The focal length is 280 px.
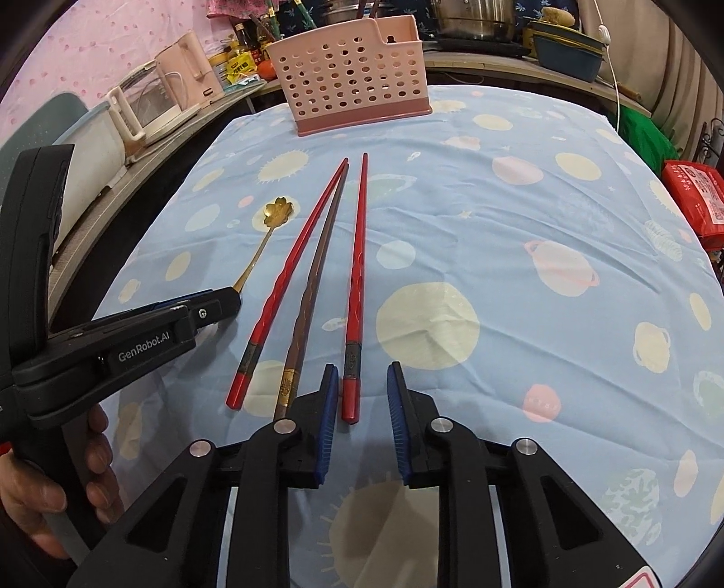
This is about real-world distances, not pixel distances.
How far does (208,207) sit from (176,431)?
0.796 ft

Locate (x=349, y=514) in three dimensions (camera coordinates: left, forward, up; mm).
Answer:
(6, 98, -92)

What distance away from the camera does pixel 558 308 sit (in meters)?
0.128

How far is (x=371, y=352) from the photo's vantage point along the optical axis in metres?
0.140

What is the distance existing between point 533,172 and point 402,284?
16.8 cm

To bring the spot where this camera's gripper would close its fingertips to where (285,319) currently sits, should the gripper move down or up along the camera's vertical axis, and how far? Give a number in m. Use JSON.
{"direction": "up", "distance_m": 0.027}

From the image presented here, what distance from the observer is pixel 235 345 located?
0.159 m

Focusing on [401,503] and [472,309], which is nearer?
[401,503]

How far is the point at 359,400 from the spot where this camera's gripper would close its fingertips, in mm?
10

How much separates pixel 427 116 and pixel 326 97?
0.131m

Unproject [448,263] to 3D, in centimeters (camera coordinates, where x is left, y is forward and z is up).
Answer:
(-5.0, 15.9, 2.4)

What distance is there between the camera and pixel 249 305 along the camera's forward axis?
175 mm

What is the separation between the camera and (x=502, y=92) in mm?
329

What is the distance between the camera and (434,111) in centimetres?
29.4

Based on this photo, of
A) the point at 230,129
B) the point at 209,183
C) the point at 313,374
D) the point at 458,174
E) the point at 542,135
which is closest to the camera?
the point at 313,374

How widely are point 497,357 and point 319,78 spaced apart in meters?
0.354

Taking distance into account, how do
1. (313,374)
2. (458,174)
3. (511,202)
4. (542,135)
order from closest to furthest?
1. (313,374)
2. (511,202)
3. (458,174)
4. (542,135)

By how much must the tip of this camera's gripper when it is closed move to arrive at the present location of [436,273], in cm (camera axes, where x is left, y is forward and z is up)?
(-4.0, 2.8, 5.4)

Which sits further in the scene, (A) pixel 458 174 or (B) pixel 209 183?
(B) pixel 209 183

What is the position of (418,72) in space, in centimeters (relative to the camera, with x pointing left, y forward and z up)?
(-6.7, 25.2, 28.6)

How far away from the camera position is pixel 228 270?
0.200 meters

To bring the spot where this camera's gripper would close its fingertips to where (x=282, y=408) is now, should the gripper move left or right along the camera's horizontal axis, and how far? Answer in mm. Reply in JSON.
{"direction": "left", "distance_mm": 42}

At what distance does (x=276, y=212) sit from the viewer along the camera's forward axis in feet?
0.717

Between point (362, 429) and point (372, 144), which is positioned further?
point (372, 144)

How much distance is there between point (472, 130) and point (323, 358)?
0.921ft

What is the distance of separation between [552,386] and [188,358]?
0.711 feet

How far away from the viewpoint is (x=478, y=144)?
0.756 feet
